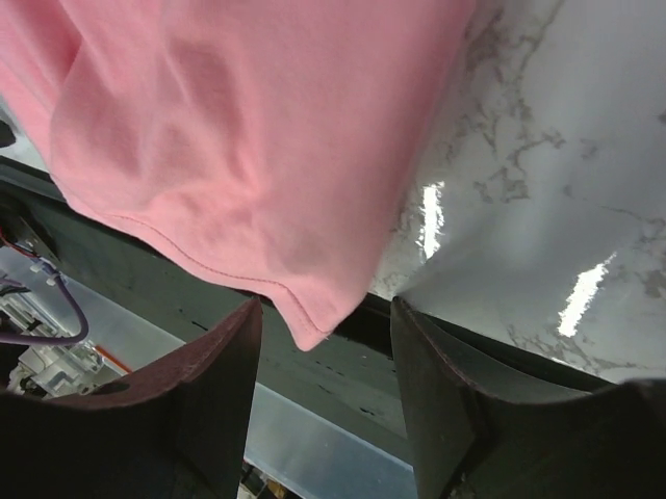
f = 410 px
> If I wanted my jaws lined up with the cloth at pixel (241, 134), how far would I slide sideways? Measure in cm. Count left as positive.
2.4
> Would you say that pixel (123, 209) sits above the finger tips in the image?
yes
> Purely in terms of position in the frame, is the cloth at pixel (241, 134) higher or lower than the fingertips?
higher
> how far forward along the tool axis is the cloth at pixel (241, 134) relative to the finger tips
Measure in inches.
0.9
